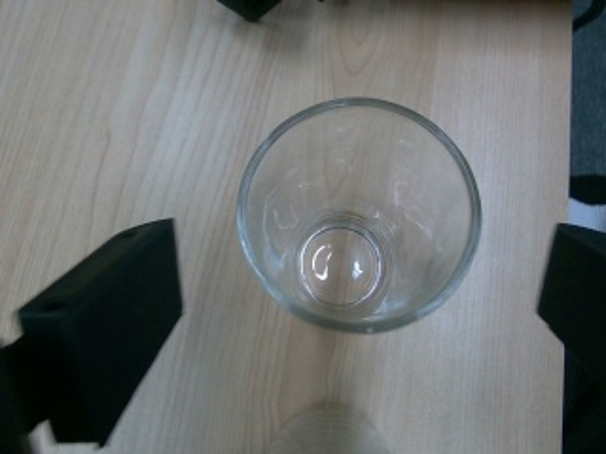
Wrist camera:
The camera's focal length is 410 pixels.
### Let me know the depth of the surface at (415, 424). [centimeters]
19.3 centimeters, roughly.

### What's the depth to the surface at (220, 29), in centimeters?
About 24.9 centimeters.

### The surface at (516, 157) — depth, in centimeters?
Maybe 22.2 centimeters.

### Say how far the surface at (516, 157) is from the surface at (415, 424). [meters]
Around 0.150 meters.

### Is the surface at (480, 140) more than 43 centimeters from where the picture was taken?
no

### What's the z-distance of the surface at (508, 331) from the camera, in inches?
7.9 inches.

